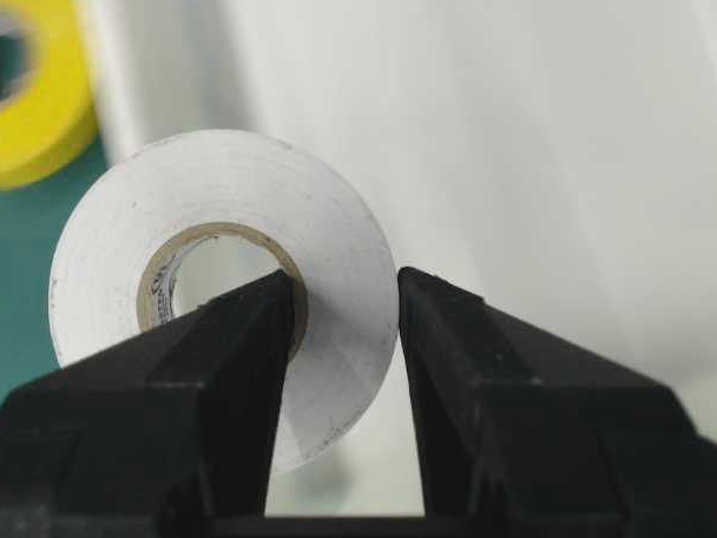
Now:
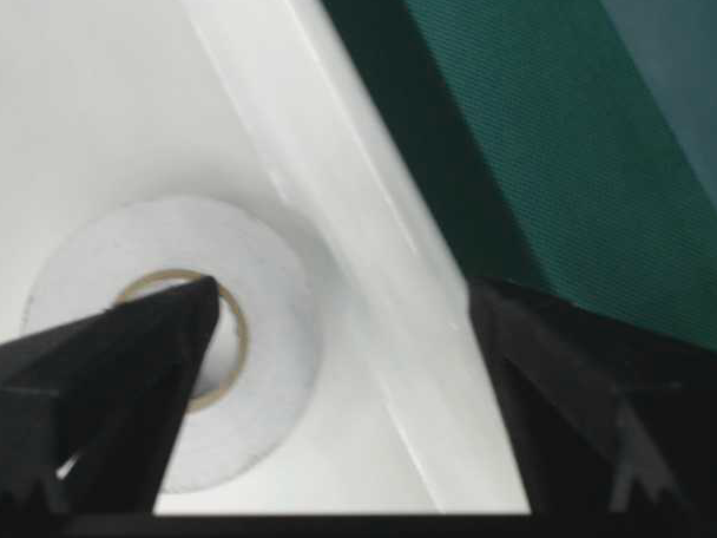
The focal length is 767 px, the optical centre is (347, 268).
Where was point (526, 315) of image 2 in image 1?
on the gripper
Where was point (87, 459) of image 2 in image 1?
on the gripper
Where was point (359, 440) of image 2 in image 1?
[704, 176]
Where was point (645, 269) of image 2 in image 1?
out of view
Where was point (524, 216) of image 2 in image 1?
out of view
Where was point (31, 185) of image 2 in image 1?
out of view
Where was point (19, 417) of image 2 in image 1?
on the gripper
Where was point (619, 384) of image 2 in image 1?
on the gripper
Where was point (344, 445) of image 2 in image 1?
[692, 177]
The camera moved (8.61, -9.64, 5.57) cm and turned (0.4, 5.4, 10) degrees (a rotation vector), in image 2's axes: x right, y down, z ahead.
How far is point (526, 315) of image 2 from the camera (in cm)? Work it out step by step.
In image 1: it moves with the camera, so can't triangulate
Estimated depth: about 12.0 cm
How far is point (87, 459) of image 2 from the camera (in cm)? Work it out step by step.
In image 1: it moves with the camera, so can't triangulate
Estimated depth: about 12.2 cm
